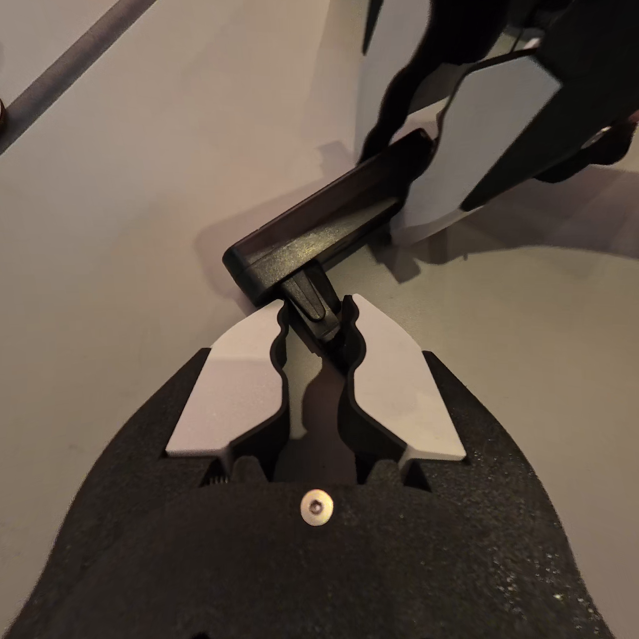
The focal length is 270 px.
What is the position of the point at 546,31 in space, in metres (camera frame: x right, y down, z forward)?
(0.056, -0.071, 0.066)

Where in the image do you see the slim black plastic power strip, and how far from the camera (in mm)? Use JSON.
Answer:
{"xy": [321, 221], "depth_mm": 118}

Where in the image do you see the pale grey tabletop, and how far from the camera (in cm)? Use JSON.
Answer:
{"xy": [121, 207], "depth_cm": 16.1}

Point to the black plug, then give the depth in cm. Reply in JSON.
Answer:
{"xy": [311, 297], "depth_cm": 12.2}

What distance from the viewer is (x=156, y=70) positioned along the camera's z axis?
0.186 m

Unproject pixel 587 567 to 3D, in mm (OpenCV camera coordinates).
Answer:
(122, 113, 122)

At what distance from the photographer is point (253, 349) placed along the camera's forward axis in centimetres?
9.3

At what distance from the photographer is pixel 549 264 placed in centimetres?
15.7

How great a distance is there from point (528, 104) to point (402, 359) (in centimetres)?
8.0

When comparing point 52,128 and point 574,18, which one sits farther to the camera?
point 52,128

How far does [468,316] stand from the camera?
0.149 m

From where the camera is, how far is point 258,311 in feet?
0.373

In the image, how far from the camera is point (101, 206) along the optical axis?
16.1 cm

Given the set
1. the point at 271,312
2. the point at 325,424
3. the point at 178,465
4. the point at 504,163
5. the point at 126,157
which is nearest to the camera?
the point at 178,465

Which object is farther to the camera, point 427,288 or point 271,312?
point 427,288

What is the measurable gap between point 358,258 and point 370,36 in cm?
9.2

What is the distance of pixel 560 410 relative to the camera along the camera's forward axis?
138mm

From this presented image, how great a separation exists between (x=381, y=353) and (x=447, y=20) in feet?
0.373

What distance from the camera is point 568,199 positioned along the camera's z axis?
16.7 cm

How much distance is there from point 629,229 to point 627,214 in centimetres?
1.0
